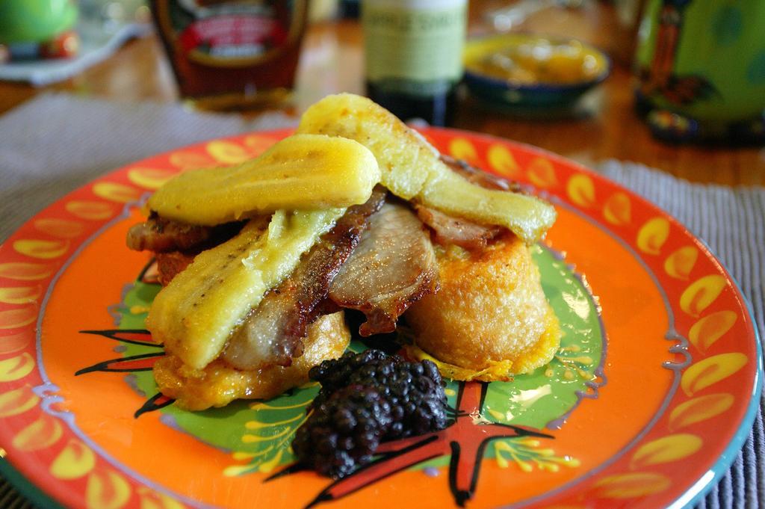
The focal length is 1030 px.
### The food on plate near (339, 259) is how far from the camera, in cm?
About 34.8 cm from the camera.

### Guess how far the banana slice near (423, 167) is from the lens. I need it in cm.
About 37.7 cm.

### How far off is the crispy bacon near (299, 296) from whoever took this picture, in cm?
The depth is 33.8 cm.

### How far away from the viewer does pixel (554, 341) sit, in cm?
About 36.4 cm.

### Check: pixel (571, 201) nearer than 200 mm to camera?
No

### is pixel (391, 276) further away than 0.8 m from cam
No

